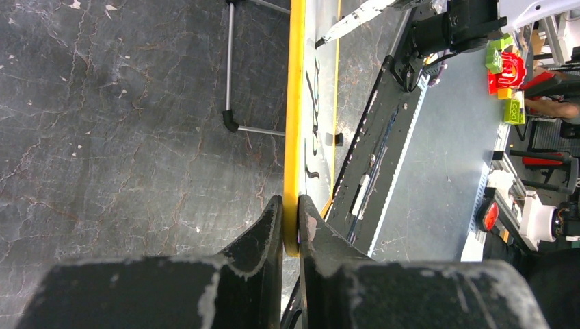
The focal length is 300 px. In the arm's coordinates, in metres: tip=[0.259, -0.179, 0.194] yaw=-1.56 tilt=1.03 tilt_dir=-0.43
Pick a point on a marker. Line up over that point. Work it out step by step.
Marker: at (337, 32)
Going straight down, the gripper lands at: (185, 185)
Error right in the image ≈ 0.037 m
Error up in the image ≈ 0.098 m
Image right, in the arm's axes = (cos(yaw), sin(yaw)) = (cos(-1.56), sin(-1.56)) = (0.011, -1.000)
Image up, in the arm's axes = (-sin(yaw), cos(yaw)) = (1.000, 0.011)
Move = error right * image right + error up * image up = 0.037 * (0.011, -1.000) + 0.098 * (1.000, 0.011) = (0.098, -0.036) m
New position = tip + move = (0.259, -0.179) + (0.098, -0.036) = (0.357, -0.215) m
Length of the move = sqrt(0.098^2 + (-0.036)^2) = 0.104 m
Already lined up (within 0.02 m)? 0.104 >= 0.02, so no
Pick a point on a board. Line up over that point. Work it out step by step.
Board: at (301, 119)
Going straight down, the gripper lands at: (185, 185)
Error right in the image ≈ -0.008 m, after correcting for the viewing angle (in raw pixels, the point is right of the landing spot)
Error up in the image ≈ 0.039 m
Image right, in the arm's axes = (cos(yaw), sin(yaw)) = (cos(-1.56), sin(-1.56)) = (0.011, -1.000)
Image up, in the arm's axes = (-sin(yaw), cos(yaw)) = (1.000, 0.011)
Move = error right * image right + error up * image up = -0.008 * (0.011, -1.000) + 0.039 * (1.000, 0.011) = (0.039, 0.008) m
New position = tip + move = (0.259, -0.179) + (0.039, 0.008) = (0.298, -0.171) m
Length of the move = sqrt(0.039^2 + 0.008^2) = 0.040 m
Already lined up (within 0.02 m)? 0.040 >= 0.02, so no
